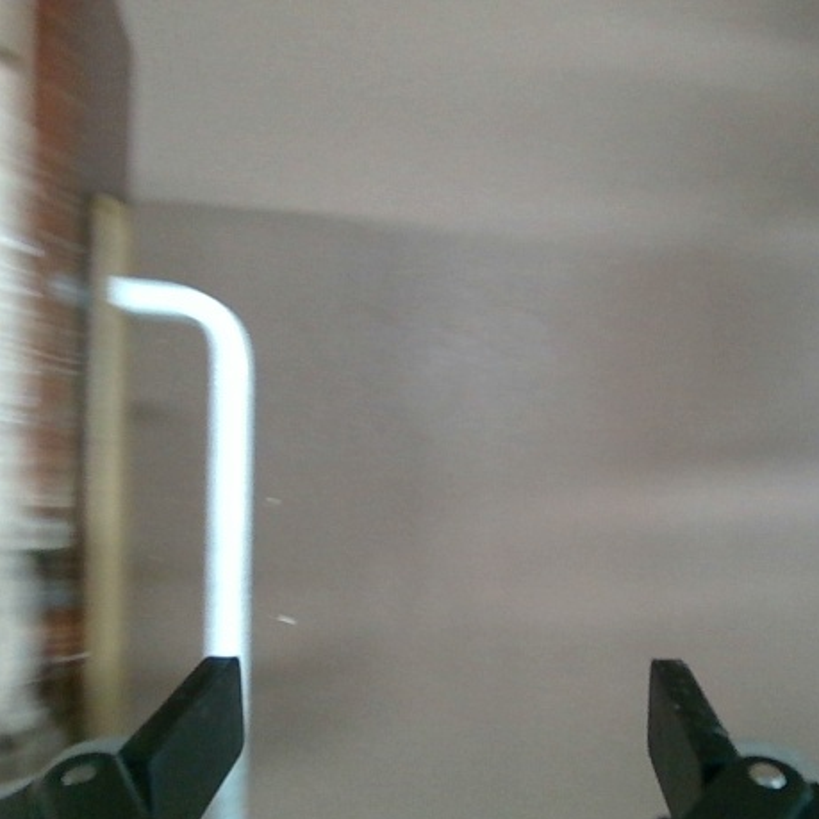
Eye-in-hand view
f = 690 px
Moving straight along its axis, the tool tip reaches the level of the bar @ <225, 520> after 0.15 m.
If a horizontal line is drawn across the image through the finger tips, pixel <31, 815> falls below it.
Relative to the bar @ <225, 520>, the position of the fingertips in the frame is lower.
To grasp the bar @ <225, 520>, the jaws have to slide left.
